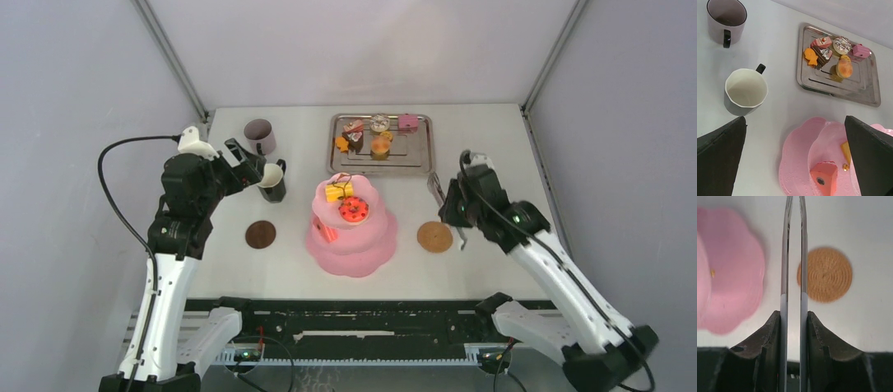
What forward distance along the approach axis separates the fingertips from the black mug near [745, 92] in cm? Around 20.6 centimetres.
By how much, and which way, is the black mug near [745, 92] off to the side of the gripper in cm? Left by 12.6 centimetres.
